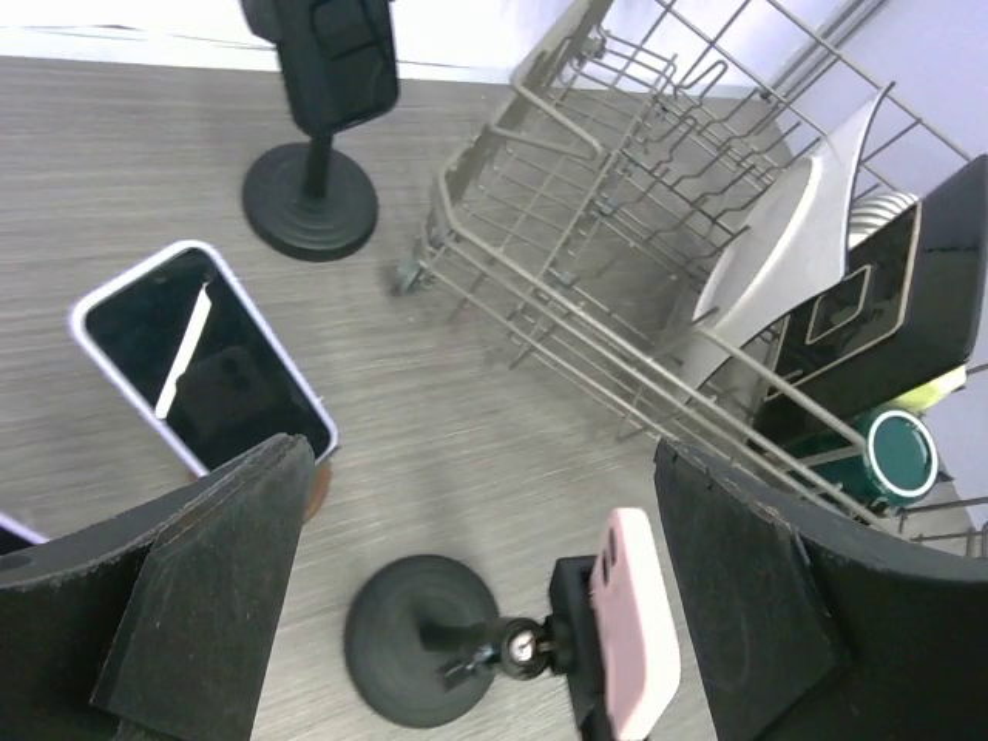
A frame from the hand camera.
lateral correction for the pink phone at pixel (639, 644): Right
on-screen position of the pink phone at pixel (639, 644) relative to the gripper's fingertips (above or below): Below
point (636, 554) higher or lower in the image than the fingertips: Lower
